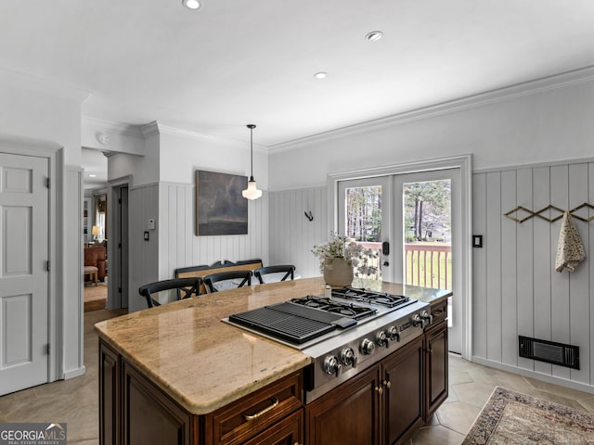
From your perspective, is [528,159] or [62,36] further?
[528,159]

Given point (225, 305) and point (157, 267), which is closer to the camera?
point (225, 305)

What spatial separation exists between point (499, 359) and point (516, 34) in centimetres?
276

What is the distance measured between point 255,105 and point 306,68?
0.96m

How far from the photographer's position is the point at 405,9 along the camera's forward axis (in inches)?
75.8

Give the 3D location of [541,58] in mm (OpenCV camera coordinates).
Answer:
(1848, -1238, 2506)

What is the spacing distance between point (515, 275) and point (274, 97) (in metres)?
2.83

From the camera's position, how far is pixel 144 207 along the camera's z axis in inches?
172

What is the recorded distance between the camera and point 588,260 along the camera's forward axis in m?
2.69

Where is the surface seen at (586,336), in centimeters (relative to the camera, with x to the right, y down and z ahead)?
(236, 93, 271)

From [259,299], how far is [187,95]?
2201mm

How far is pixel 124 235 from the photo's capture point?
17.9ft

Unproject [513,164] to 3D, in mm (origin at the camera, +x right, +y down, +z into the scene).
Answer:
(1991, -533, 3047)

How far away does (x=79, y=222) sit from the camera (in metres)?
3.10

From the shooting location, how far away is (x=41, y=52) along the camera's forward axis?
240 centimetres

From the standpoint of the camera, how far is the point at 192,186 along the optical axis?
4.40 meters

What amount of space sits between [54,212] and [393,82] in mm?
3223

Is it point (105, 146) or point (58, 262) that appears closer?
point (58, 262)

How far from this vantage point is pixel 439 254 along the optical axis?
360 cm

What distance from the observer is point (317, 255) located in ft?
8.45

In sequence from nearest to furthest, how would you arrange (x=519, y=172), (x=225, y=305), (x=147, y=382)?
(x=147, y=382), (x=225, y=305), (x=519, y=172)

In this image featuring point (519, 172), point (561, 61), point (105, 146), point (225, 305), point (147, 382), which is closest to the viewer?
point (147, 382)

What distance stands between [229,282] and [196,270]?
472 mm
